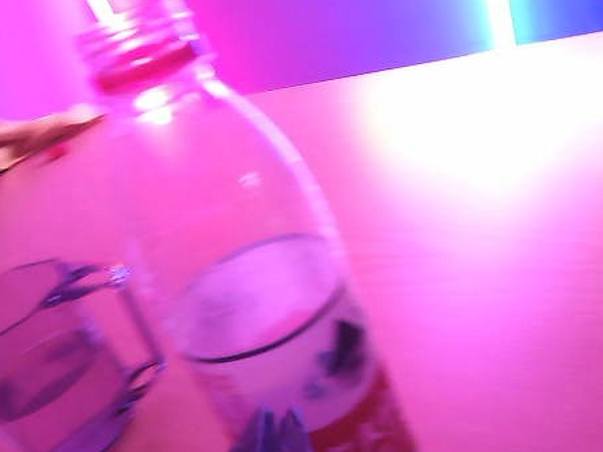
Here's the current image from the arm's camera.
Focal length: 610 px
What is the depth value of the spot at pixel (36, 56)? Tell me briefly. -> The depth of the spot at pixel (36, 56) is 2091 mm.
Need the camera-distance difference: the spot at pixel (60, 389) minus the spot at pixel (197, 373). Answer in a sentence. -> The distance from the camera to the spot at pixel (60, 389) minus the distance to the spot at pixel (197, 373) comes out to 141 mm.
In this picture, how far from the camera is the spot at pixel (372, 169)? Answer in a sentence. -> The estimated depth of the spot at pixel (372, 169) from the camera is 555 mm.
hey which is further back, the spot at pixel (28, 357) or the spot at pixel (47, 58)
Answer in a sentence. -> Comparing how far the spot at pixel (28, 357) and the spot at pixel (47, 58) are from the camera, the farther is the spot at pixel (47, 58).
dist the spot at pixel (47, 58) to the spot at pixel (60, 389)? Answer in a sentence. -> The segment joining the spot at pixel (47, 58) and the spot at pixel (60, 389) has a length of 2043 mm.
Estimate depth: the spot at pixel (99, 154). Answer in a sentence. -> Measured from the camera, the spot at pixel (99, 154) is 925 mm away.
If you stretched a string from the spot at pixel (372, 169) straight to the spot at pixel (99, 154), how long would it be? Answer in a sentence. -> Going straight from the spot at pixel (372, 169) to the spot at pixel (99, 154) covers 523 mm.
